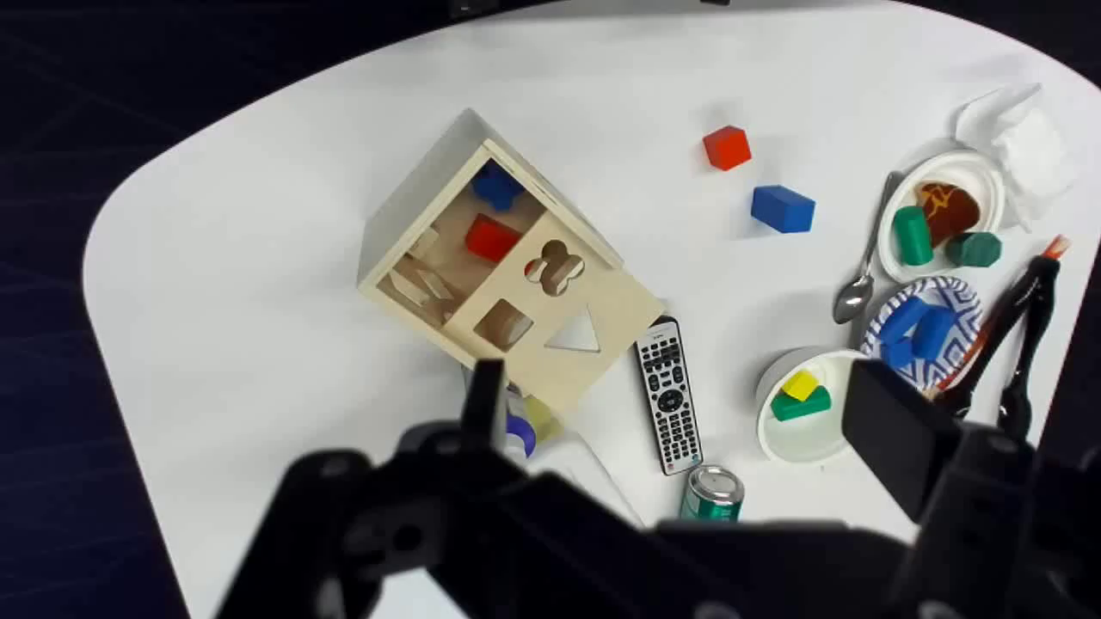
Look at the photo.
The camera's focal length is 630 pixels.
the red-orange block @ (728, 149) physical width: 4 cm
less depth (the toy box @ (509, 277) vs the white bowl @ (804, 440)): the toy box
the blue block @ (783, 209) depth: 58 cm
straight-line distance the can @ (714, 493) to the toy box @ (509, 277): 41 cm
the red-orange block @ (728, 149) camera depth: 57 cm
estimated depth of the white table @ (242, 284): 56 cm
